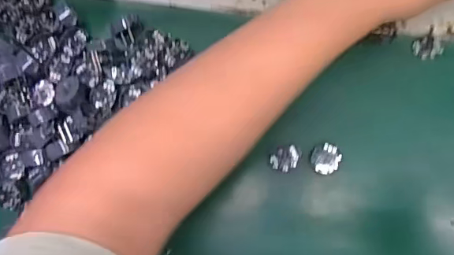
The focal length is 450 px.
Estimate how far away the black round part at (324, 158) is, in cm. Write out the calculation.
Edges: (325, 142), (325, 175)
Physical size ≈ 3.0 cm
Apparent size = 175 - 142 = 33 px
Distance = focal length * physical size / apparent size = 450 * 3.0 / 33 = 40.9 cm
